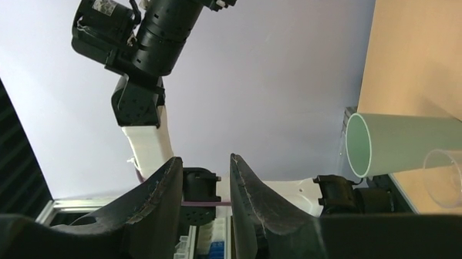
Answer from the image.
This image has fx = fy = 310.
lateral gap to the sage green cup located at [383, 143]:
Right: 8.2 in.
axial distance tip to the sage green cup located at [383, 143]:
5.2 in.
